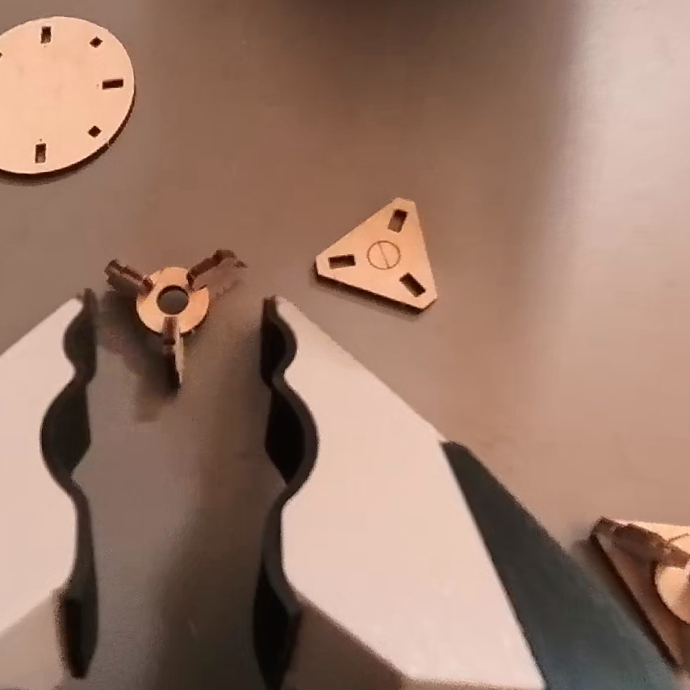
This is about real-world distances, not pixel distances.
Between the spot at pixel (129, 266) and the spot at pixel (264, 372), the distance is 0.054 meters.
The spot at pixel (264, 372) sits 0.135 meters from the camera.
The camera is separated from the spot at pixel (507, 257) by 0.172 meters.
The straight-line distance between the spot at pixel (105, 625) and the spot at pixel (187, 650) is 0.019 meters.
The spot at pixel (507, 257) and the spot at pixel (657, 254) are 0.033 meters apart.
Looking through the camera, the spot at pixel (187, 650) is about 0.135 meters away.
